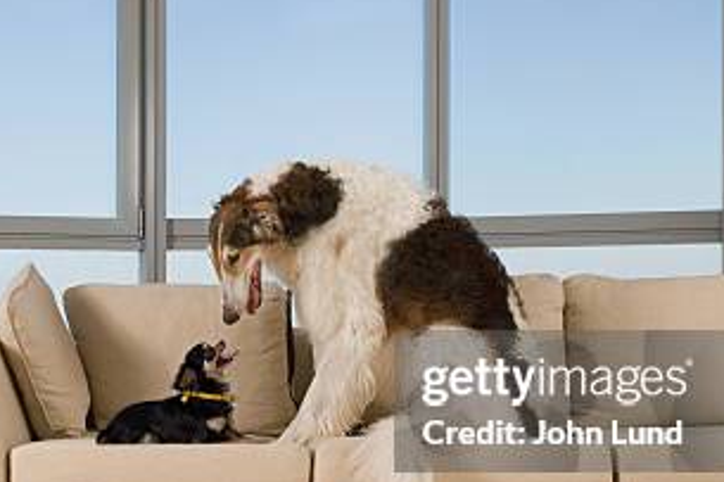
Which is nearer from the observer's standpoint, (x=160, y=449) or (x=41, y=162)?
(x=160, y=449)

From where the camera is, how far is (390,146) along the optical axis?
4.63m

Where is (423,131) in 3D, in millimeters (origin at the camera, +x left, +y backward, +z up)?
(-202, -4616, 361)

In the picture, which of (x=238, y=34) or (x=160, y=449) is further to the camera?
(x=238, y=34)

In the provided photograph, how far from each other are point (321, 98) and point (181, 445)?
5.87 feet

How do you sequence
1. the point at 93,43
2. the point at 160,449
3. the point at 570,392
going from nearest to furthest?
the point at 160,449, the point at 570,392, the point at 93,43

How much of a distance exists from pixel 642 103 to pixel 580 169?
0.29 metres

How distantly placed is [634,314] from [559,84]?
1.03 meters

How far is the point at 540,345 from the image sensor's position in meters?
3.62

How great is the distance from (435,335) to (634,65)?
1.62 meters

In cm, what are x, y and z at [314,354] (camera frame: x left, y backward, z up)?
(12, -345, -28)

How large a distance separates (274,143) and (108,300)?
113cm

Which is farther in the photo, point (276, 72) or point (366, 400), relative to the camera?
point (276, 72)

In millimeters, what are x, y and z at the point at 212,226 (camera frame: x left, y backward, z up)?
(369, -3414, 35)

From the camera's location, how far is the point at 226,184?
4569mm

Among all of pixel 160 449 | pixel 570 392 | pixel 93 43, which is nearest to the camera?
pixel 160 449

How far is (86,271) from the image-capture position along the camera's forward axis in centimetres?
443

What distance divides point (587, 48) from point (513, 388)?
1590 mm

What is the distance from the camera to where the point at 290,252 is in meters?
3.36

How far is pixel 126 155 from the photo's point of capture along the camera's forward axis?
4.46 metres

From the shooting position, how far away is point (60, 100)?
4.41 metres

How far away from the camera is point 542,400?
3.45 m

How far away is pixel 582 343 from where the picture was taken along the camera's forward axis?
152 inches
